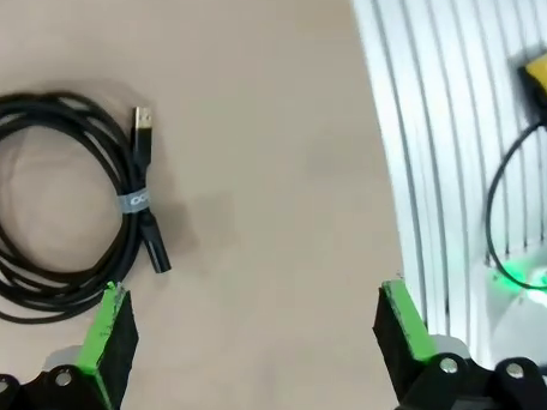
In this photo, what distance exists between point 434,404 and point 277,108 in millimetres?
200

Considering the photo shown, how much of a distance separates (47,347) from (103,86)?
0.18 meters

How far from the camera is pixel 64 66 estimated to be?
0.23 metres

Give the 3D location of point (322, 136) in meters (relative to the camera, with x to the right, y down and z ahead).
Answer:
(0.030, -0.042, 0.262)

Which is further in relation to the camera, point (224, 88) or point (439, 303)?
point (439, 303)

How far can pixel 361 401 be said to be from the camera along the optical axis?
31.6 cm

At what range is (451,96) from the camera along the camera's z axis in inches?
16.57

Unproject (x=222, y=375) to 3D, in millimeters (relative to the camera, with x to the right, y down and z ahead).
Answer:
(-35, 122, 292)

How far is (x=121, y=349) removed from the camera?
122 millimetres

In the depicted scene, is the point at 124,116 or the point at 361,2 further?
the point at 361,2

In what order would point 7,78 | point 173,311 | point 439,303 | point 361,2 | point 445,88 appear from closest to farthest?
point 7,78 → point 173,311 → point 361,2 → point 445,88 → point 439,303

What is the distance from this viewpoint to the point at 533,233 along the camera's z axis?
18.83 inches

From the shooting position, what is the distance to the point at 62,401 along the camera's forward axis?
8.4 centimetres

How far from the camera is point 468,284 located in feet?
1.57

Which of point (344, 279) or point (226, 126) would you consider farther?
point (344, 279)

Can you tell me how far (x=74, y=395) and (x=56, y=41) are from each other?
21.5 centimetres

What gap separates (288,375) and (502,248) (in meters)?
0.32

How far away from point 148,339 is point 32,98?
0.565ft

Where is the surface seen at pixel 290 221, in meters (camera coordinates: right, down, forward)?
(0.011, 0.010, 0.272)

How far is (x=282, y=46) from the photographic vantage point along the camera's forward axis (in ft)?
0.81

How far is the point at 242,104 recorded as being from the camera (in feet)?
0.82

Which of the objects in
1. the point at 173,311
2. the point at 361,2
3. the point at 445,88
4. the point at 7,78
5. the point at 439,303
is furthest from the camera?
the point at 439,303

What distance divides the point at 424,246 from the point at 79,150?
1.189 ft
